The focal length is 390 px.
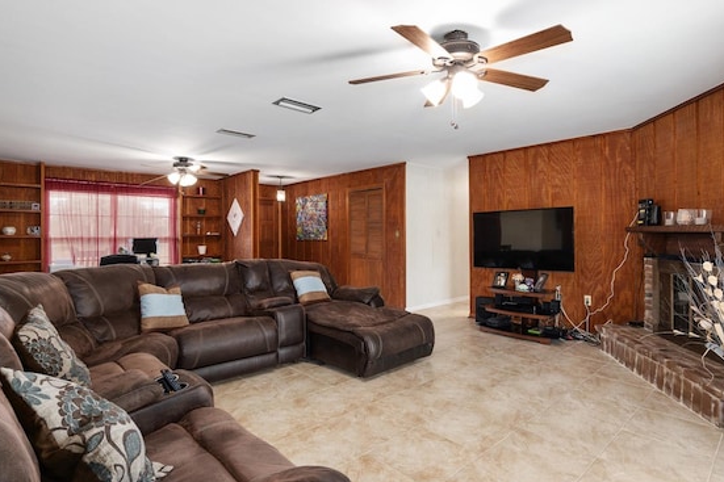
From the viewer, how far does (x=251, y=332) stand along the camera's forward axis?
3593 millimetres

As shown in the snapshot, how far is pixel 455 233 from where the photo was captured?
7.34 m

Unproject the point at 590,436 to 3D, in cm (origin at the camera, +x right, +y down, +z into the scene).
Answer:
(145, 124, 246)

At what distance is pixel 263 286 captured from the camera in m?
4.44

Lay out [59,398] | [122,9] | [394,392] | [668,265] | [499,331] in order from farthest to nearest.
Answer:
1. [499,331]
2. [668,265]
3. [394,392]
4. [122,9]
5. [59,398]

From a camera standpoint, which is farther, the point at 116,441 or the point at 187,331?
the point at 187,331

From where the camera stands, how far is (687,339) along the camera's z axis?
11.5ft

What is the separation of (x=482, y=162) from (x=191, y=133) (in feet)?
12.9

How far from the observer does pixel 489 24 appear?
2175mm

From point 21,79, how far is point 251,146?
254 cm

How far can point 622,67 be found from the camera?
2755 millimetres

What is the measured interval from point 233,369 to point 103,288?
127cm

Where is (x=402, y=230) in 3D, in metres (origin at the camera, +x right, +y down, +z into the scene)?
(0.66, -0.17, 6.32)

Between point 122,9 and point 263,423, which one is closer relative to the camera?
point 122,9

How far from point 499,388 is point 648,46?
268cm

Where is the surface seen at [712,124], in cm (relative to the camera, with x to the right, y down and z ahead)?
(300, -100, 327)

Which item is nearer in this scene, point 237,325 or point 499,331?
point 237,325

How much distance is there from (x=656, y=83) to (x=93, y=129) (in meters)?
5.46

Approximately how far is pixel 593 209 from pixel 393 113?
2.82 m

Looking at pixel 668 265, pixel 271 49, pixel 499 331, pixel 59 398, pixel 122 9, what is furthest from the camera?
pixel 499 331

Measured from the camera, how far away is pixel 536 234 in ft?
15.9

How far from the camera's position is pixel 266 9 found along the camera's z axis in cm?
206

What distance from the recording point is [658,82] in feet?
9.98
